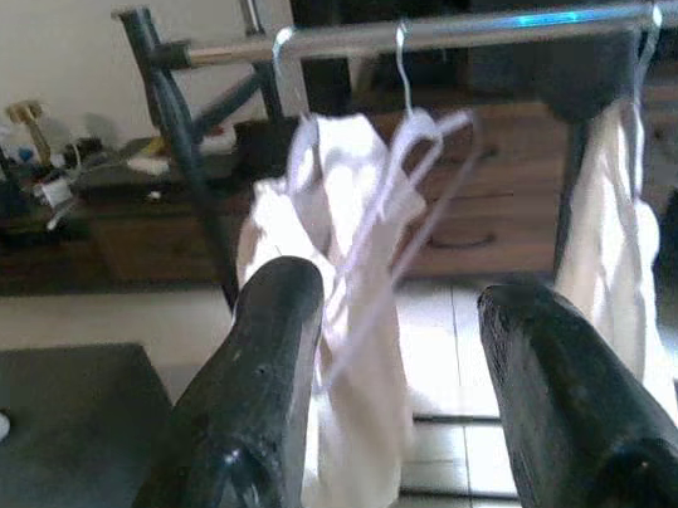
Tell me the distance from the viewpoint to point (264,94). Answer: 704 millimetres
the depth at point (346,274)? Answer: 461 millimetres
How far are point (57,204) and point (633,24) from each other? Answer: 1296 millimetres
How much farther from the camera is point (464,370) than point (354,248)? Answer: 642 millimetres
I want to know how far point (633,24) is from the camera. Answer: 367 millimetres
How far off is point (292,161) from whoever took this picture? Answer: 449 millimetres
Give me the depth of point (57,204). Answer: 1284 millimetres
